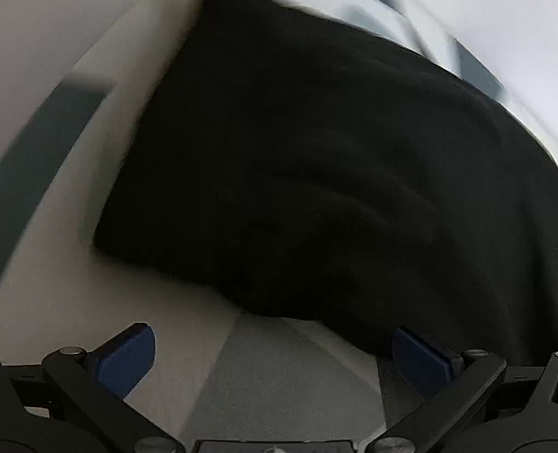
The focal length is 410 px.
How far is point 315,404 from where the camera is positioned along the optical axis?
178 millimetres

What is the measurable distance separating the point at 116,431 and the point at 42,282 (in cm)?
9.5

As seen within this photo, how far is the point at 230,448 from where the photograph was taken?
0.06 m

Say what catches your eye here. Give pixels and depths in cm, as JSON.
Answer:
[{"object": "black garment", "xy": [326, 177], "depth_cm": 18.3}, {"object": "patterned cloth", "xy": [271, 396], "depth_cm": 17.0}]

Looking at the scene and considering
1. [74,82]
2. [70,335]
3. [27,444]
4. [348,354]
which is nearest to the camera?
[27,444]

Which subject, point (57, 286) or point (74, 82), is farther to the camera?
point (74, 82)

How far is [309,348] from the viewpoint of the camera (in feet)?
0.61

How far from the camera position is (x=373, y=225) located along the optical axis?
17.8cm

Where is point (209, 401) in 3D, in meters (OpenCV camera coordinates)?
(-0.028, 0.072, 0.156)

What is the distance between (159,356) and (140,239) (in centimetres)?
4.8

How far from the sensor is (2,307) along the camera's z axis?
0.405 feet

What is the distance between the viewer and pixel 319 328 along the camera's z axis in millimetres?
193

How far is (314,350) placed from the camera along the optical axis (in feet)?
0.61

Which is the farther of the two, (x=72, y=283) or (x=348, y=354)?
(x=348, y=354)

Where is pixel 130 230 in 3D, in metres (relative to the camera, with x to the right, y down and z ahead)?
(-0.060, 0.001, 0.158)

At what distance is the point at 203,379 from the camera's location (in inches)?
6.23

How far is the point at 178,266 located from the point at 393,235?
0.311 feet
